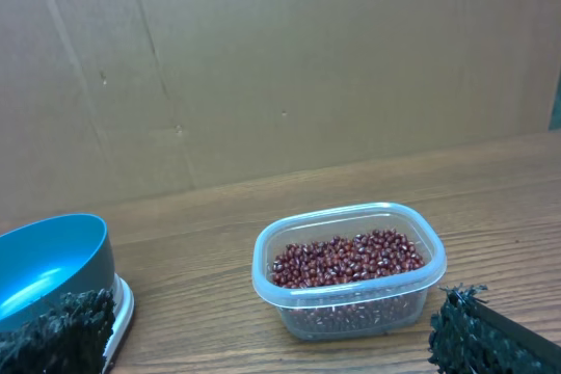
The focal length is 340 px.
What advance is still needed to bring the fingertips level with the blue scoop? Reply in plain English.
I'd say 239 millimetres.
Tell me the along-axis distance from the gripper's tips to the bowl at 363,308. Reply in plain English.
Roughly 129 millimetres.
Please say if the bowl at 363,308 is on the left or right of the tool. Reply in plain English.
Right!
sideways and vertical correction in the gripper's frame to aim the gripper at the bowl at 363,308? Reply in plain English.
Shift 65 millimetres right and 126 millimetres down.
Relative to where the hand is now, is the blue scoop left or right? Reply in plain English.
Going by the photo, left.
